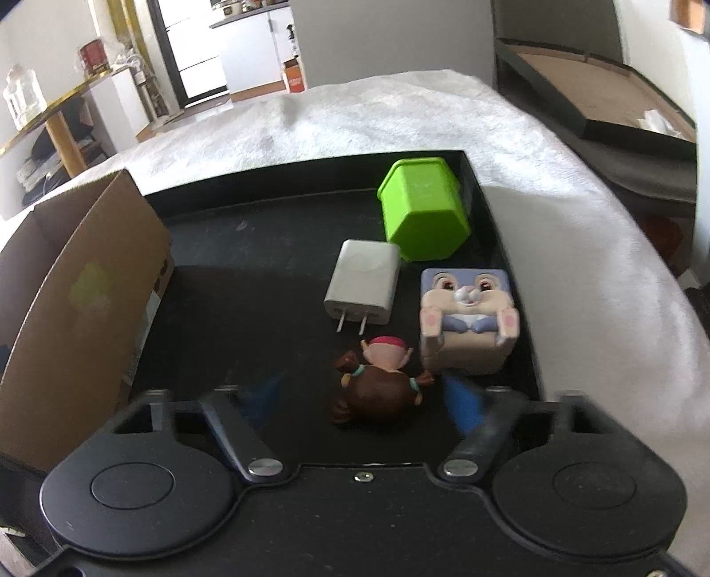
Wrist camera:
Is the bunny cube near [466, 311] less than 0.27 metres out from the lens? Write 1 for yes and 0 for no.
1

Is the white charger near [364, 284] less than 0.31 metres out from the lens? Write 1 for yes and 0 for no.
1

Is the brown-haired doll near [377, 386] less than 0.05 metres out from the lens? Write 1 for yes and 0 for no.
0

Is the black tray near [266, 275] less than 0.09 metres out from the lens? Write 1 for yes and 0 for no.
0

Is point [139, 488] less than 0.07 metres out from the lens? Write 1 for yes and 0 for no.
1

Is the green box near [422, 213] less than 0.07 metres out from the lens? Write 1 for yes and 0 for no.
0

